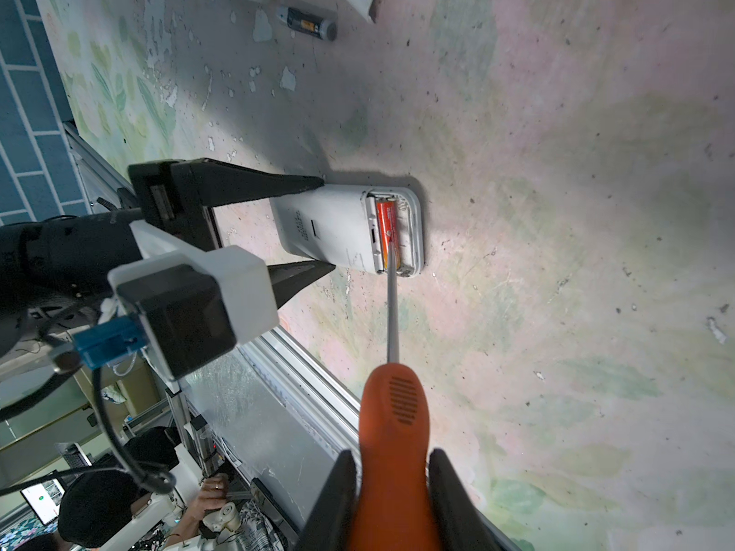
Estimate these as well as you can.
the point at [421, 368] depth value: 23.7 cm
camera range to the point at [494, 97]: 14.5 cm
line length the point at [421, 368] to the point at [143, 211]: 19.9 cm
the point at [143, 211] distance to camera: 17.3 cm
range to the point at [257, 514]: 81.4 cm
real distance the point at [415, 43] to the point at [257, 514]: 100.6 cm
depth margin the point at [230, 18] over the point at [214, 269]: 11.5 cm
